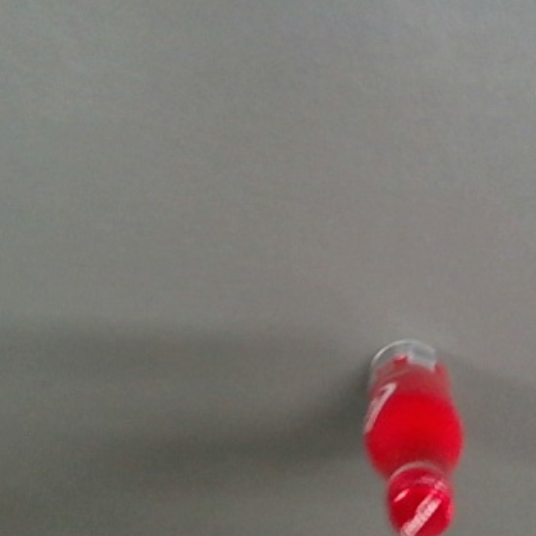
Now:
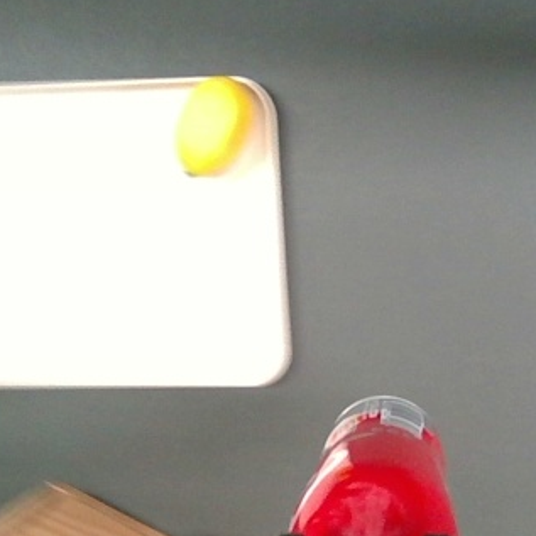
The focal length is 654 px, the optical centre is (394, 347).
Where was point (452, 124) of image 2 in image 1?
out of view
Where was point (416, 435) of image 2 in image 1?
moved
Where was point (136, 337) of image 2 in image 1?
out of view
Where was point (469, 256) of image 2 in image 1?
[35, 62]
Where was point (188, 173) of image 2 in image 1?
out of view
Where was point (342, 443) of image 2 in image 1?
moved
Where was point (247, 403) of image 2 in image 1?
out of view
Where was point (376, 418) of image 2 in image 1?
moved
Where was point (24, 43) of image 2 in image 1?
out of view
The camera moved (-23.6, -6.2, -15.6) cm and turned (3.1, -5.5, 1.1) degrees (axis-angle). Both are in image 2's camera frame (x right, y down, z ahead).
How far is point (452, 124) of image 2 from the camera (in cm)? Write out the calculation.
In image 1: out of view, so can't triangulate
Depth: about 53.4 cm
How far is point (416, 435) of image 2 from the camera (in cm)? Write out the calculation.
In image 1: it moved, so can't triangulate
Depth: about 22.9 cm
